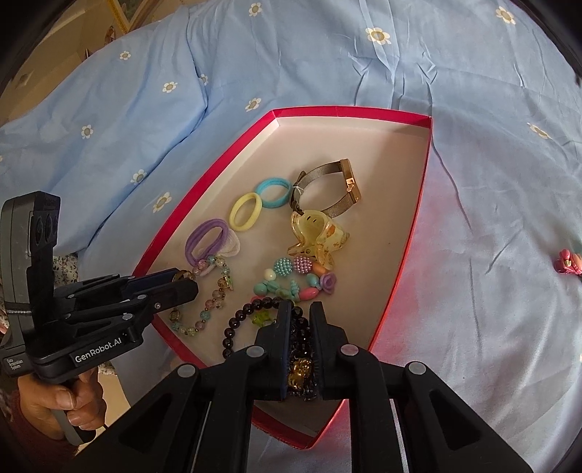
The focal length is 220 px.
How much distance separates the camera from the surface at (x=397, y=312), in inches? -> 4.7 inches
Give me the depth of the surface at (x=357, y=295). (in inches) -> 5.2 inches
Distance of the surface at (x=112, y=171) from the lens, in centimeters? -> 41.7 centimeters
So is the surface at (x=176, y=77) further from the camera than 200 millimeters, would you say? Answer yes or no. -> yes
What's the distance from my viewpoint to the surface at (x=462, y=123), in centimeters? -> 19.1 centimeters
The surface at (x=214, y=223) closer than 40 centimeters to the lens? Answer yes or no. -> yes
